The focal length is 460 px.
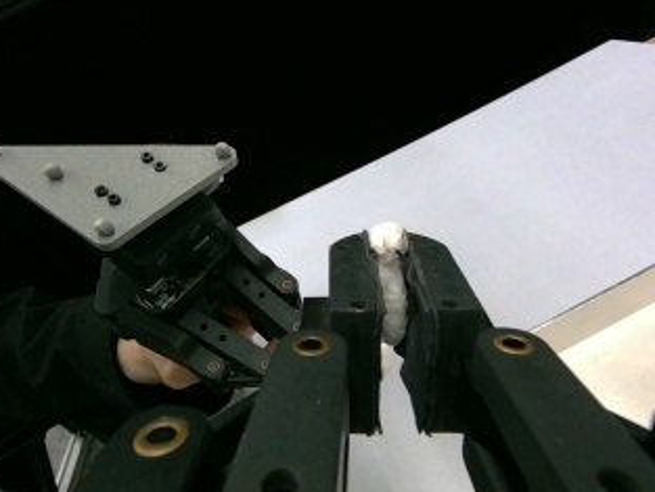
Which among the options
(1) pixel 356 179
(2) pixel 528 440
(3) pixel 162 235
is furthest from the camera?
(1) pixel 356 179

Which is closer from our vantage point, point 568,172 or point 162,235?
point 162,235

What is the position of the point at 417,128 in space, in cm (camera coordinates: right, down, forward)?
(23.7, -30.8, 118.7)

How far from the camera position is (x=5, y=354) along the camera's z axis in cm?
34.4

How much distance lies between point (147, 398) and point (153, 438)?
25.8 centimetres

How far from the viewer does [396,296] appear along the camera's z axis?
97mm

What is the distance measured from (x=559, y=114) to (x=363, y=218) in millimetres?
221

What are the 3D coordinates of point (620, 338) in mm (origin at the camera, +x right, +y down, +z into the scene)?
(149, 47, 224)

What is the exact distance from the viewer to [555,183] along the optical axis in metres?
0.351

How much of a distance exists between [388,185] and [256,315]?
0.269m

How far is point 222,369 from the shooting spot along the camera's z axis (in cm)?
21.0

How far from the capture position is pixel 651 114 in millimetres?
370

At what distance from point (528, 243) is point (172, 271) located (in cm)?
23.3

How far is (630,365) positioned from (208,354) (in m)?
0.202

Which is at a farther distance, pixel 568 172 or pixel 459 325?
pixel 568 172

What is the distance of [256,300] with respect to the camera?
0.764 ft

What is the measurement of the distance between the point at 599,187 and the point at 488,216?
0.081 metres

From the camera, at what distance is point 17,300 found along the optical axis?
14.41 inches

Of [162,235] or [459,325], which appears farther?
[162,235]

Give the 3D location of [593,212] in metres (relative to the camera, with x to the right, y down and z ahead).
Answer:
(0.185, -0.023, 0.308)

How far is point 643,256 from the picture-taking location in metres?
0.260

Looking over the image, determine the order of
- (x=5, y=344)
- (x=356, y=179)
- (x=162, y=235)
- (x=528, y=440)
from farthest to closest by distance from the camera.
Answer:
(x=356, y=179)
(x=5, y=344)
(x=162, y=235)
(x=528, y=440)

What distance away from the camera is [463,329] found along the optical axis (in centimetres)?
7.7
